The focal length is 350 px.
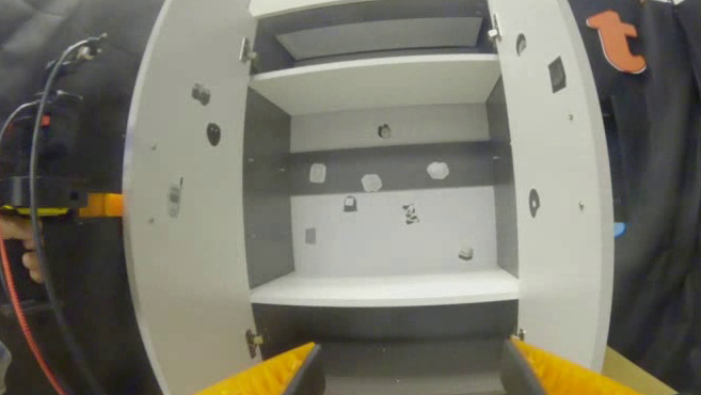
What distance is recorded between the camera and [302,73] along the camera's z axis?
521 millimetres

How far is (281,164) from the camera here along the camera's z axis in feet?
2.426

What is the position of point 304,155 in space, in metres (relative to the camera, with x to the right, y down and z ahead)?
(-0.110, -0.111, 0.791)

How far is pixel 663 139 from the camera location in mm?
592

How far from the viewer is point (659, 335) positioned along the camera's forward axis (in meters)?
0.619

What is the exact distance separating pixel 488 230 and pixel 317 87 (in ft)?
1.662

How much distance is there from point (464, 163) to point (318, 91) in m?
0.367

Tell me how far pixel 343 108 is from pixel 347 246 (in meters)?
0.358

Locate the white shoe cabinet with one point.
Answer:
(382, 289)

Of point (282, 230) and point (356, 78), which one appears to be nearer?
point (356, 78)

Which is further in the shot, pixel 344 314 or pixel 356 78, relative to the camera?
pixel 344 314

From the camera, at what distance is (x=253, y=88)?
57.2cm

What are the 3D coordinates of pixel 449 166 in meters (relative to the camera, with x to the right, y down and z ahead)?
(0.220, -0.081, 0.736)

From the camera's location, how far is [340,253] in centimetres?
79.1

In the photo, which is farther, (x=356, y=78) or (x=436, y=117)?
(x=436, y=117)

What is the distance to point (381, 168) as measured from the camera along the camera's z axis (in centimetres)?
76.3

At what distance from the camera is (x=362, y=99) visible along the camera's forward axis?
683 millimetres

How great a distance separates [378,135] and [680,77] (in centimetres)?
87.2
